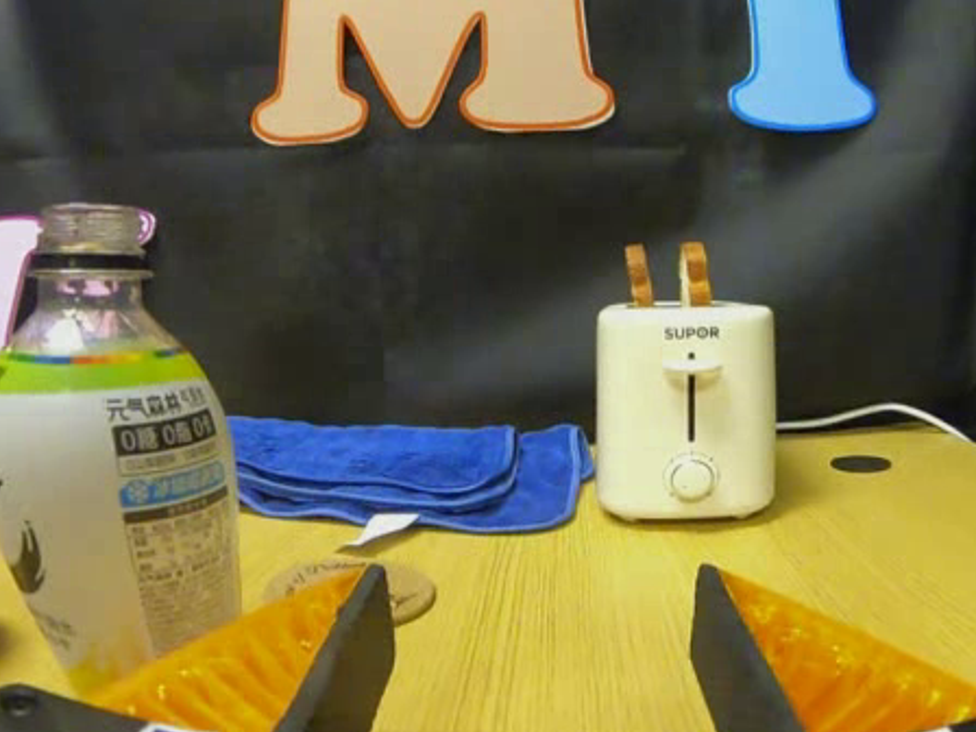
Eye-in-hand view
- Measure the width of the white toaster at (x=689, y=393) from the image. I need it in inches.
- I'd say 4.8 in.
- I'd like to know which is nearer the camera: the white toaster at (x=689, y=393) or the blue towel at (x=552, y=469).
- The white toaster is closer to the camera.
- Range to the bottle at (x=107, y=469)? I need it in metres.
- Roughly 0.115 m from the viewpoint.
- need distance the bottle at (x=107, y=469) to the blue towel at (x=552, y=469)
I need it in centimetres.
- 50.4 cm or so.
